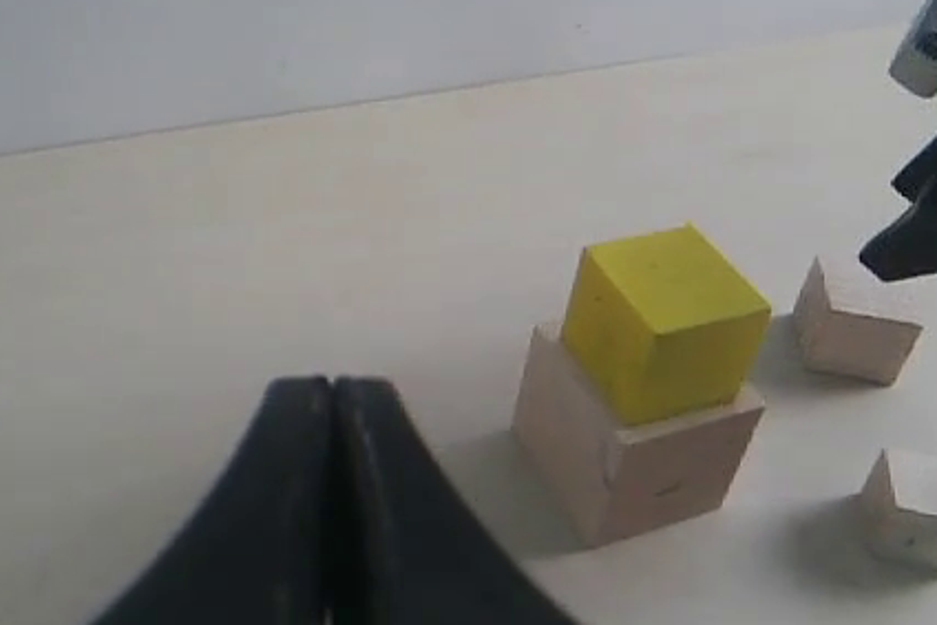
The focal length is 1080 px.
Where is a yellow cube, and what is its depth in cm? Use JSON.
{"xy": [666, 319], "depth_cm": 46.3}
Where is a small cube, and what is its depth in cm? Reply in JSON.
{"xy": [920, 506], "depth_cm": 51.8}
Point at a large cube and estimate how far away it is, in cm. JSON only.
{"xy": [626, 482], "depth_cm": 50.4}
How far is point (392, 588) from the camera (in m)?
0.08
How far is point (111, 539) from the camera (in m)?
0.52
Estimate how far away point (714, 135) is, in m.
0.83
